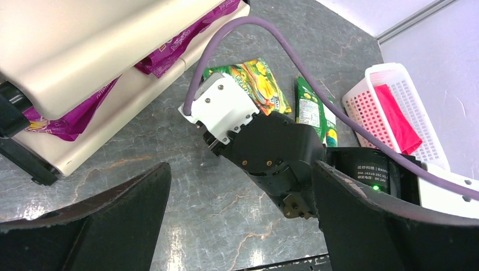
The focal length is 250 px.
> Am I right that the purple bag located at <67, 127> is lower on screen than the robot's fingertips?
no
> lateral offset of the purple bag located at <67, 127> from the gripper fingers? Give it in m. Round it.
0.18 to the left
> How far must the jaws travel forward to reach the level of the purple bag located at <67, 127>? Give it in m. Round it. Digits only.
0.09
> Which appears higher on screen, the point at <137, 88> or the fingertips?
the point at <137, 88>
